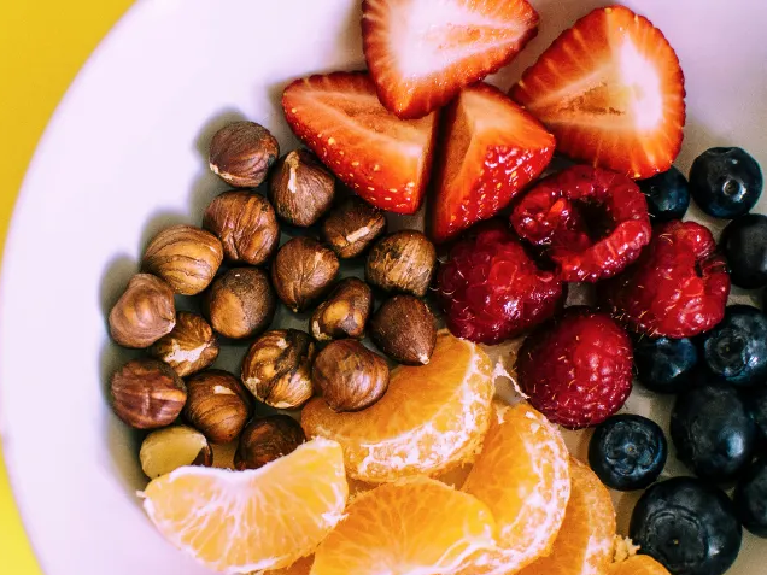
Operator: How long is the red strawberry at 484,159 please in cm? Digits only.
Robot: 2.8
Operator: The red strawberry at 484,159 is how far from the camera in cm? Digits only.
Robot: 21.3
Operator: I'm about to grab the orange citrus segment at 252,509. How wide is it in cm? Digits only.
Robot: 1.7
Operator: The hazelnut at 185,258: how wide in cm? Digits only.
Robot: 1.4
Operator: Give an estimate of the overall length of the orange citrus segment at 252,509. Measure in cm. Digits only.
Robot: 3.3
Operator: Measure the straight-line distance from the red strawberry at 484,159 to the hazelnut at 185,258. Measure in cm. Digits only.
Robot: 5.6
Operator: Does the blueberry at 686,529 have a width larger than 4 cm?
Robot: No
